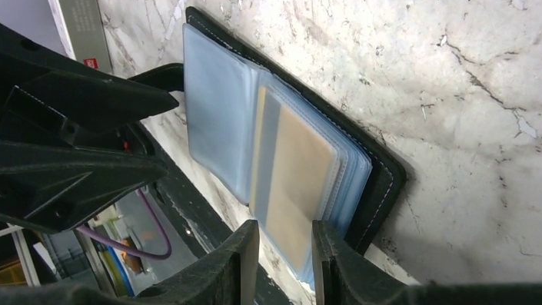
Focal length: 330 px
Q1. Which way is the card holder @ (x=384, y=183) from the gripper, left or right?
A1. right

